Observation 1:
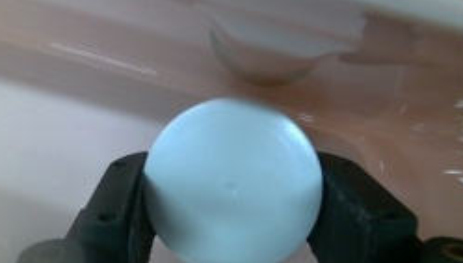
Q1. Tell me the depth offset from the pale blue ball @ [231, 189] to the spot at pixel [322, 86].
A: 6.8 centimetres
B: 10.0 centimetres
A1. A

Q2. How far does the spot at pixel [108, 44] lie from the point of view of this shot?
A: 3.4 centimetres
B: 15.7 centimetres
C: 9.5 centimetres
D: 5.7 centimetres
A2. B

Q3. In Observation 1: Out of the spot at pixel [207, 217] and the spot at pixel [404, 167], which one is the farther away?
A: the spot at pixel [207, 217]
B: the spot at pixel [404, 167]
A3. B

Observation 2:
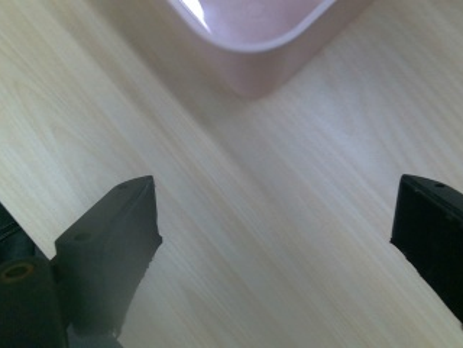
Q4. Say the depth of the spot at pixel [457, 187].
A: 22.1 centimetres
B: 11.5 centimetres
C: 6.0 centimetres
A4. A

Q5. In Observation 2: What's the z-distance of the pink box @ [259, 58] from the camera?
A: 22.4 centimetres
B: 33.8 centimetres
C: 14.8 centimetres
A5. A

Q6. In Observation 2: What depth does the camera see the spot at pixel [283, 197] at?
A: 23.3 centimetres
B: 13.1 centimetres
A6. A

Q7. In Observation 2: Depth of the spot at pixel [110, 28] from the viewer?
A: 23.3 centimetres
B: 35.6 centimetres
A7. A

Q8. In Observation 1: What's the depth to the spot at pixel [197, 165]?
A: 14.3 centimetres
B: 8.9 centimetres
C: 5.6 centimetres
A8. B

